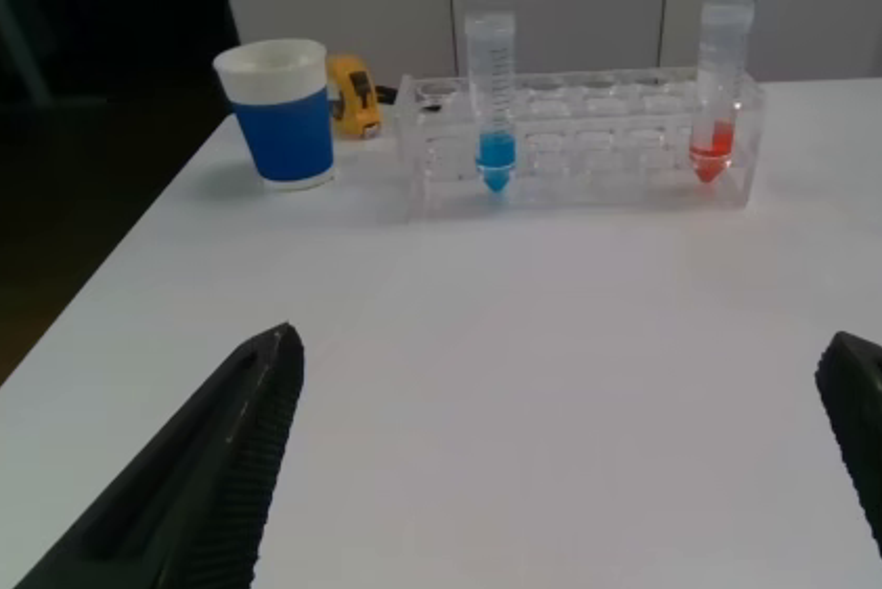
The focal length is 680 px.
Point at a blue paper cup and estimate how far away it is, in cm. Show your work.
Position in the image: (273, 72)
Opposite edges: (268, 40), (278, 187)
Apparent size = √((278 - 268)² + (187 - 40)²) = 147 px
True size ≈ 10.6 cm
Depth = focal length · true size / apparent size = 680 · 10.6 / 147 = 49.0 cm
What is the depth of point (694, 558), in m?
0.259
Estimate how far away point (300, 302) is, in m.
0.402
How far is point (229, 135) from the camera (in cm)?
60.0
